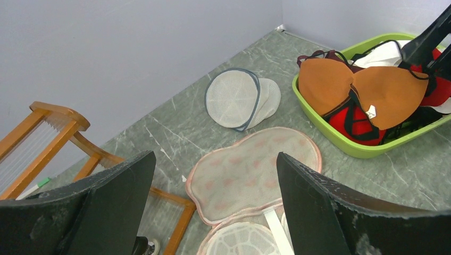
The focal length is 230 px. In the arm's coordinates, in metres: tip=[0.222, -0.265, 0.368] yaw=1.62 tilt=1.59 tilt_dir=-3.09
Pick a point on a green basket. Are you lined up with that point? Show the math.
Green basket: pixel (362, 151)
Spot straight below the gripper: below the image
Gap right in the image ≈ 0.214 m
Gap up in the image ≈ 0.174 m
Image right, in the arm's axes = (cos(yaw), sin(yaw)) = (cos(1.62), sin(1.62)) = (-0.049, 0.999)
Image up, in the arm's axes = (-sin(yaw), cos(yaw)) = (-0.999, -0.049)
Move = gap right × image right + gap up × image up = 0.214 × (-0.049, 0.999) + 0.174 × (-0.999, -0.049) = (-0.184, 0.205) m
New position = tip + move = (0.222, -0.265) + (-0.184, 0.205) = (0.038, -0.060) m
Length of the move = √((-0.184)² + 0.205²) = 0.275 m
Lined up (within 0.02 m)? 0.275 ≥ 0.02, so no
